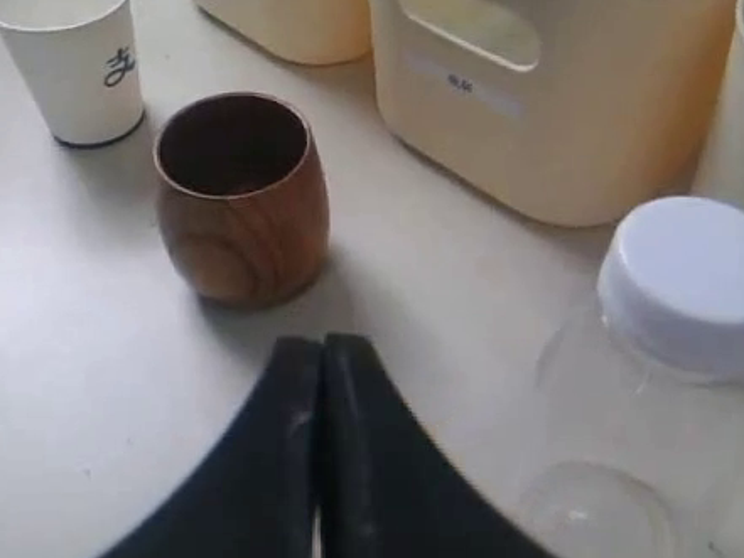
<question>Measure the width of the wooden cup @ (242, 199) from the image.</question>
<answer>6.8 cm</answer>
